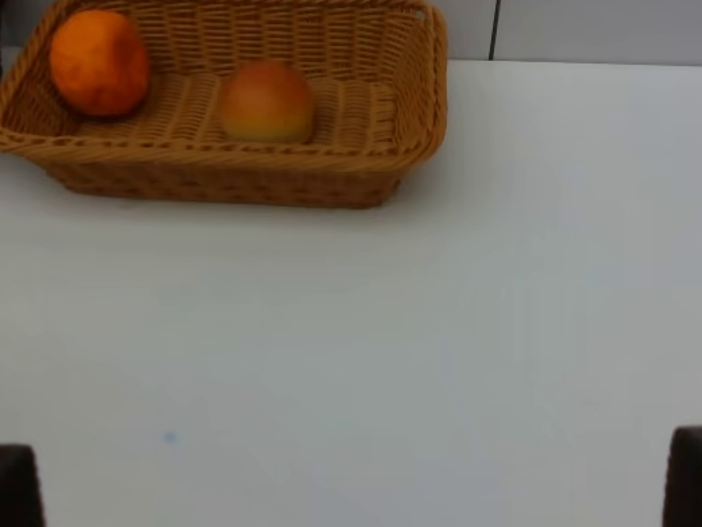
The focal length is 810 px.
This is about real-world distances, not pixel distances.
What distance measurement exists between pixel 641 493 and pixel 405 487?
11.4 cm

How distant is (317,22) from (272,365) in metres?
0.281

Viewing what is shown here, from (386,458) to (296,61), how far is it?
1.102 feet

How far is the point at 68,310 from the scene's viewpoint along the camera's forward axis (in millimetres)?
488

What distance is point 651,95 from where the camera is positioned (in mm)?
629

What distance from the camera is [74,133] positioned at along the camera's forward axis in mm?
595

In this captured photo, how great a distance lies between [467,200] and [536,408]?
0.550 feet

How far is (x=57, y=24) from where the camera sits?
58.6cm

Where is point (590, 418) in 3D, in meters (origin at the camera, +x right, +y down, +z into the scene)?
(0.125, 0.081, 0.432)

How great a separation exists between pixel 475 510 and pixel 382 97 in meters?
0.330

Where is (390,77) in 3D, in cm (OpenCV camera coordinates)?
(3.0, -14.1, 62.2)

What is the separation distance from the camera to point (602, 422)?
430 mm

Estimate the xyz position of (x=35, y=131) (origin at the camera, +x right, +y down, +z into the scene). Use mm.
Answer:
(-215, -90, 552)

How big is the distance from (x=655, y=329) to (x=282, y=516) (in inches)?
9.31

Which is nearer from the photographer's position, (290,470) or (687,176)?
(290,470)

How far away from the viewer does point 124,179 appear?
525 millimetres

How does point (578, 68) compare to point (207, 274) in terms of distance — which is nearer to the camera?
point (207, 274)

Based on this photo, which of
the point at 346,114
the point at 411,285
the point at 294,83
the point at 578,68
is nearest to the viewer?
the point at 411,285

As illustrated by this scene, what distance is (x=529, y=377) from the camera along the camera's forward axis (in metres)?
0.450

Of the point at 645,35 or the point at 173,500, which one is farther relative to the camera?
the point at 645,35

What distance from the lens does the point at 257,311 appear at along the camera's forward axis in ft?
1.591

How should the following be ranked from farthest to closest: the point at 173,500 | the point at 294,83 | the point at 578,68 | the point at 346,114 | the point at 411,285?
the point at 578,68, the point at 346,114, the point at 294,83, the point at 411,285, the point at 173,500

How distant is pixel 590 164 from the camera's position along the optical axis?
1.886 ft
